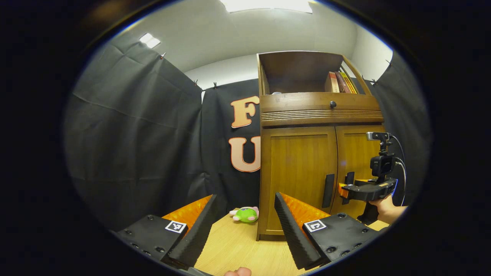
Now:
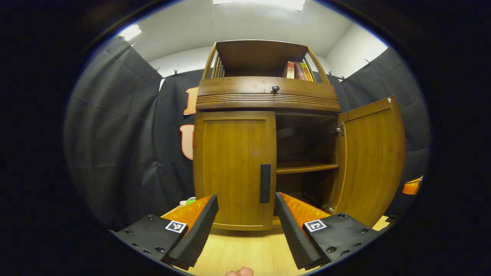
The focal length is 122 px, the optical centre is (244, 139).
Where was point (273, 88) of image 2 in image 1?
[331, 104]
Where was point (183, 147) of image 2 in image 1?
[233, 159]
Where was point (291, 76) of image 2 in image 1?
[336, 88]
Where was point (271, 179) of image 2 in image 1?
[334, 187]
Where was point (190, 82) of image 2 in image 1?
[233, 95]
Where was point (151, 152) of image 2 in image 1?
[199, 164]
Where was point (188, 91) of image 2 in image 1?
[232, 104]
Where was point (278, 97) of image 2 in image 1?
[335, 112]
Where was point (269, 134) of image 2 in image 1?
[330, 148]
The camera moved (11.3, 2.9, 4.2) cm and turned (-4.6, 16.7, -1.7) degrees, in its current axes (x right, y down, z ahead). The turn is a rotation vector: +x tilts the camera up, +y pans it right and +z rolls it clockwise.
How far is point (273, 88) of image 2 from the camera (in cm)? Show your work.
Match in image 1: (331, 104)
Lens distortion: too large to triangulate
Depth by eye ≈ 38.6 cm
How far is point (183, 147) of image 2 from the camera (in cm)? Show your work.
Match in image 1: (233, 159)
Lens distortion: too large to triangulate
Depth by eye ≈ 91.8 cm
